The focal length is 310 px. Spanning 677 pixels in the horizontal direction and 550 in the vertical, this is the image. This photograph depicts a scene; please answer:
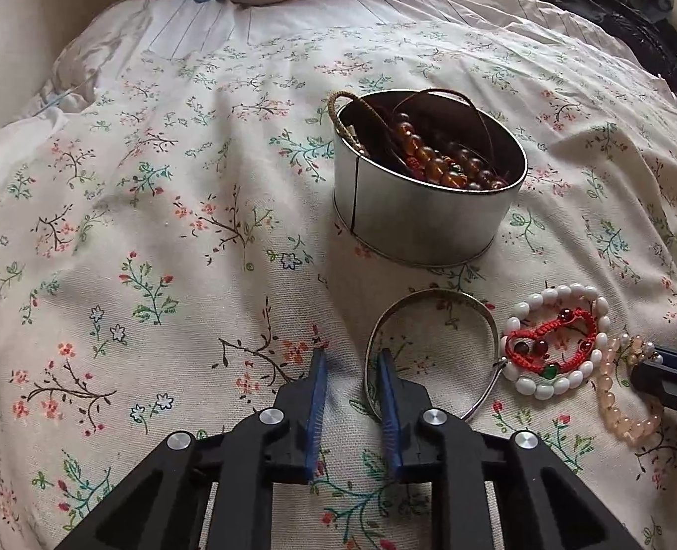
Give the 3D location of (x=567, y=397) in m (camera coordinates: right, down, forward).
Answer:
(0.101, 0.054, 0.099)

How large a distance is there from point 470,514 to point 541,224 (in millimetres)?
168

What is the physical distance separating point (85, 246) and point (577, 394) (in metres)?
0.281

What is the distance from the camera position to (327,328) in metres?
0.128

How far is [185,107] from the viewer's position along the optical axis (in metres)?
0.237

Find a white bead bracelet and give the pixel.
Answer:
(555, 385)

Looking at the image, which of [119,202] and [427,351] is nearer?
[427,351]

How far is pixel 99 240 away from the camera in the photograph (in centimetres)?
14.9

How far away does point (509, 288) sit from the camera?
0.441 feet

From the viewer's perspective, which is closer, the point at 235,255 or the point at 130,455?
the point at 130,455

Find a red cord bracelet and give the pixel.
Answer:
(557,326)

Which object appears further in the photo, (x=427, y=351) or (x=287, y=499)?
(x=427, y=351)

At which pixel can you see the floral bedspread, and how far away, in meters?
(151, 256), 0.158 meters

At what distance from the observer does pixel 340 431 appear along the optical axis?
10.0 cm

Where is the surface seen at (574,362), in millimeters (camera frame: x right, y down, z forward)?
(109, 40, 106)

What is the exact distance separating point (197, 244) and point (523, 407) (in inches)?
7.20

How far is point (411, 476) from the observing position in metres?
0.063

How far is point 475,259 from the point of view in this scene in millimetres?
147

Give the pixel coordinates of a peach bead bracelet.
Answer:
[618,405]

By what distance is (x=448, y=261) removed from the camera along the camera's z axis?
144mm

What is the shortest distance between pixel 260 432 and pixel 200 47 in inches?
23.57

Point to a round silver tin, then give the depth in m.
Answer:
[424,227], 0.126 m

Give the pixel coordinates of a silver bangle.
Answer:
(428, 301)
